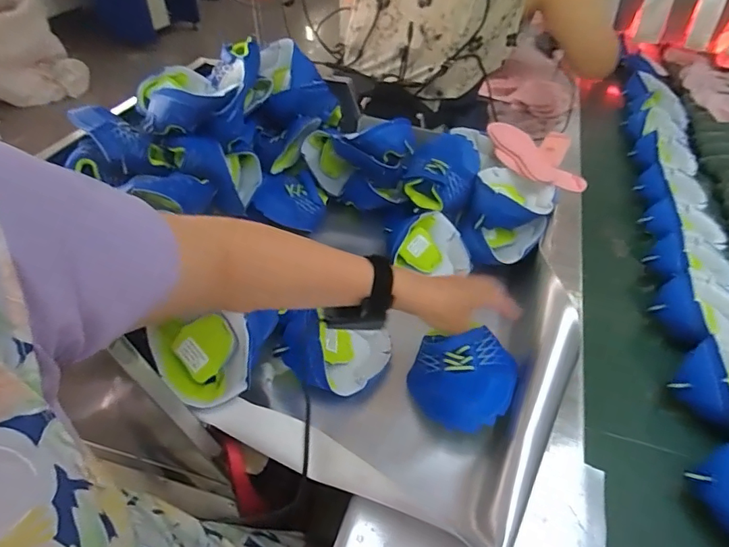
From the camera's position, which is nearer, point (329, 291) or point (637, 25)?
point (329, 291)

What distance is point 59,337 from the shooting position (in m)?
0.25

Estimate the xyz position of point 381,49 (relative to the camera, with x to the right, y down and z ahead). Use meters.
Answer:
(0.036, -0.464, 1.009)

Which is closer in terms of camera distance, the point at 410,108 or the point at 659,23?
the point at 410,108

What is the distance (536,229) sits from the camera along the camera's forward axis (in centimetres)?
78.1

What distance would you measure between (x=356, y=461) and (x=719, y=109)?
141.1cm

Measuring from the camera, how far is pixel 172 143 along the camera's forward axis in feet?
2.29

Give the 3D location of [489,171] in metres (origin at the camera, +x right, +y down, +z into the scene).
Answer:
(0.214, -0.175, 0.831)

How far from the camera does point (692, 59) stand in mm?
1628

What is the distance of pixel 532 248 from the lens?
744mm

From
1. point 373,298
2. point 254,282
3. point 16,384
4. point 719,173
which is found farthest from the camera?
point 719,173

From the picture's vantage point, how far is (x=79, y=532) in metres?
0.24

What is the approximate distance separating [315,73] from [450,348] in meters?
0.57

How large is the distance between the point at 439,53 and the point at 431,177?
30.0 centimetres

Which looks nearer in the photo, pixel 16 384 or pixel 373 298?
pixel 16 384

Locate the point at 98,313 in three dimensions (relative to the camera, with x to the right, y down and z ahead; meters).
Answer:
(-0.154, 0.023, 0.282)

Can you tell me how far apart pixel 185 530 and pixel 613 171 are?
47.67 inches

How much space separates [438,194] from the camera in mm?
812

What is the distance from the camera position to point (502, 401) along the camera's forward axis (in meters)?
0.56

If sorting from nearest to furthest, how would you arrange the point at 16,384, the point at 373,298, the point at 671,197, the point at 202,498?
the point at 16,384
the point at 373,298
the point at 202,498
the point at 671,197

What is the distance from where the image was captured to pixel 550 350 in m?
0.57

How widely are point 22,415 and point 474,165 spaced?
0.72 metres

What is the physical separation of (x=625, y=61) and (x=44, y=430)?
1.92m
